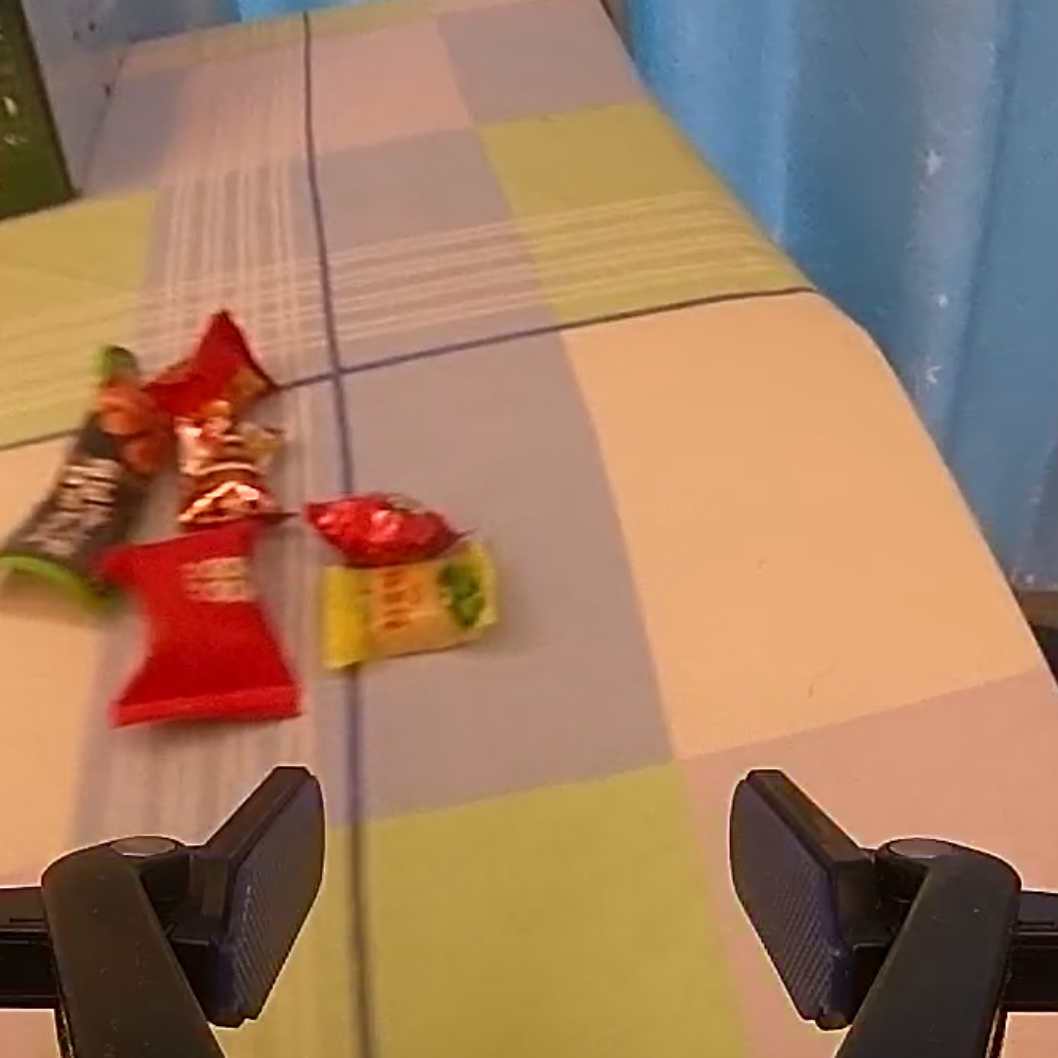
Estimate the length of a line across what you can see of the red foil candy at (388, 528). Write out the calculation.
Physical size ≈ 3.5 cm
Opposite edges: (321, 534), (447, 523)
Size in pixels = √((447 - 321)² + (534 - 523)²) = 126 px
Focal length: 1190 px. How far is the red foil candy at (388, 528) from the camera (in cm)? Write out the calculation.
Depth = focal length · physical size / size in pixels = 1190 · 3.5 / 126 = 33.1 cm
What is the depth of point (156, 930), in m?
0.081
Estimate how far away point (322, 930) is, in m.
0.249
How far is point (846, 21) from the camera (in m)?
0.751
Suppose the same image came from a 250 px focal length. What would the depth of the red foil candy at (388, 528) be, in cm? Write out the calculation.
Depth = focal length · physical size / size in pixels = 250 · 3.5 / 126 = 6.9 cm
